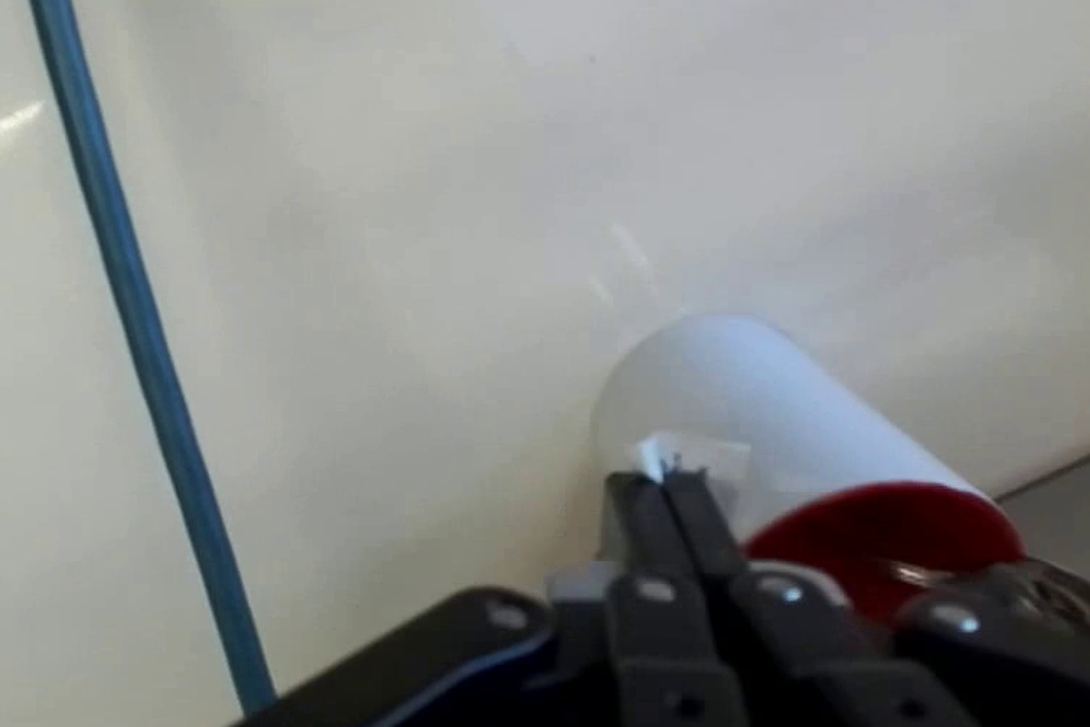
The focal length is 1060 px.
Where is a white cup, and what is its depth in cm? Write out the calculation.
Position in the image: (723, 403)
Edges: (625, 358), (970, 570)
Size in the image = sqrt((970 - 625)^2 + (570 - 358)^2) = 405 px
Physical size: about 11.5 cm
Depth = focal length * physical size / size in the image = 1060 * 11.5 / 405 = 30.1 cm
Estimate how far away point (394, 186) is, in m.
0.297
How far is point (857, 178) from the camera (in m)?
0.317
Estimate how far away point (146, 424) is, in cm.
32.6
